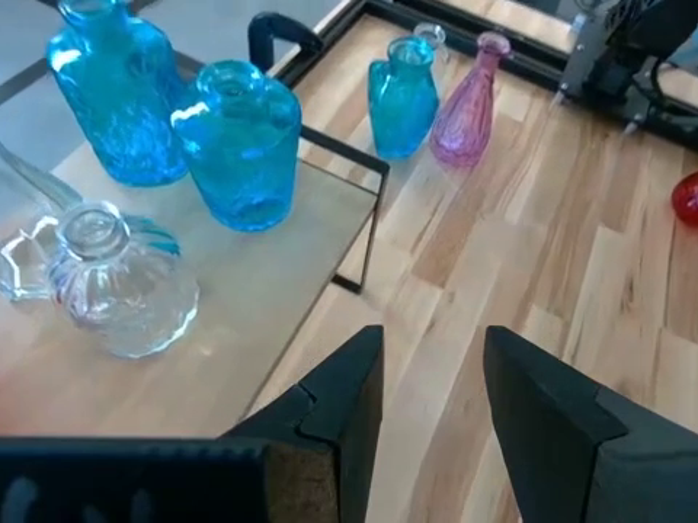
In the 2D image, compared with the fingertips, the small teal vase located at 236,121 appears higher.
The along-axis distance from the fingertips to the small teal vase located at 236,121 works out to 15.8 centimetres.
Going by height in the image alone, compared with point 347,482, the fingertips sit higher.
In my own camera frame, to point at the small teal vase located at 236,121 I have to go up.
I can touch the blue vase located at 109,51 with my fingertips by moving 16.3 centimetres left, 7.8 centimetres up and 17.3 centimetres forward.
